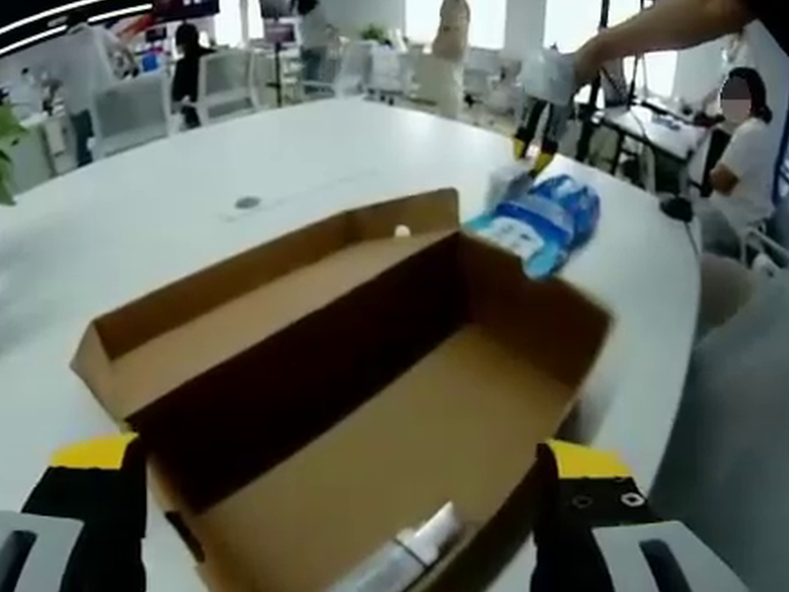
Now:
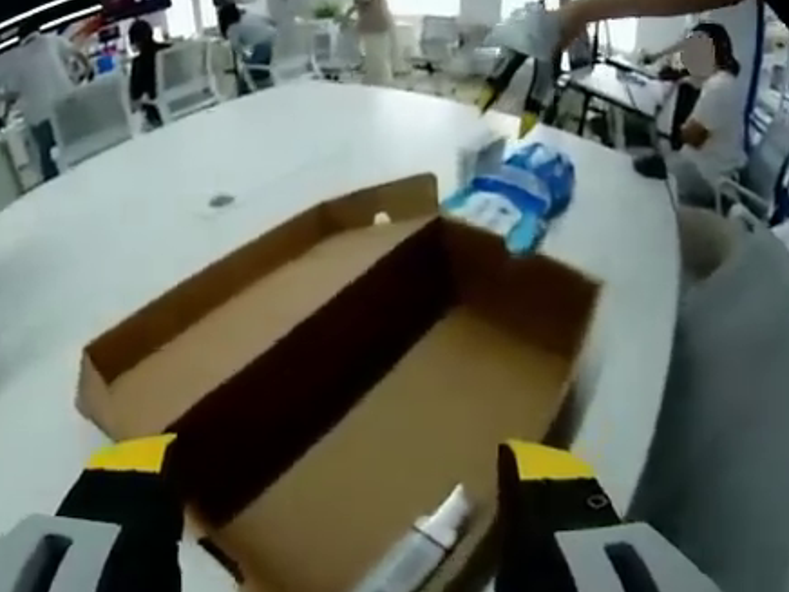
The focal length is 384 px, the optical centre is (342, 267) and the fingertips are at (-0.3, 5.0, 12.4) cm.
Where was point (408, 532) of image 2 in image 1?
[388, 544]
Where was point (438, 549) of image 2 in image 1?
[418, 564]
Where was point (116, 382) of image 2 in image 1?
[120, 360]
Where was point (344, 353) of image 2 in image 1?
[347, 357]
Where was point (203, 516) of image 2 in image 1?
[183, 500]
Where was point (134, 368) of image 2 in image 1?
[141, 348]
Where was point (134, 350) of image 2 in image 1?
[142, 331]
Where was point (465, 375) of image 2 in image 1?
[470, 393]
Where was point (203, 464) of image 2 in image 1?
[189, 446]
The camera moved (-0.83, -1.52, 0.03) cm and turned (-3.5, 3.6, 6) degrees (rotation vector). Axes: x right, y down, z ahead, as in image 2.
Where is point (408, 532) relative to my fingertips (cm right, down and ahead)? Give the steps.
In image 1: (388, 544)
Lens distortion: significant, but it mostly cancels in the depth
Without the rotation = (388, 544) rotated by (3.5, -3.6, -6) degrees = (388, 503)
Shift in y = 503 − 532 = -29 px
Pixels from centre = 503 − 267 = 236 px
Depth = (focal length × move down − pixels from centre × move ahead) / shift = (384 × (-1.52) − 236 × 0.03) / (-29) = (-583.68 − 7.08) / (-29) = -590.76 / (-29) = 20.4 cm
Right of the camera ≈ 4.3 cm
Down from the camera ≈ 17.3 cm
Offset = (right, down, depth) − fingertips = (4.3, 17.3, 20.4) − (-0.3, 5.0, 12.4) = (4.6, 12.3, 8.0) cm
Between the fingers? no
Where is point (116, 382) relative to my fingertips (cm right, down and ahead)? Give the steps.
In image 1: (120, 360)
Lens distortion: too large to triangulate
Estimated depth ≈ 27.6 cm
Right of the camera ≈ -19.2 cm
Down from the camera ≈ 9.9 cm
Offset = (right, down, depth) − fingertips = (-19.2, 9.9, 27.6) − (-0.3, 5.0, 12.4) = (-18.9, 4.9, 15.2) cm
Between the fingers? no
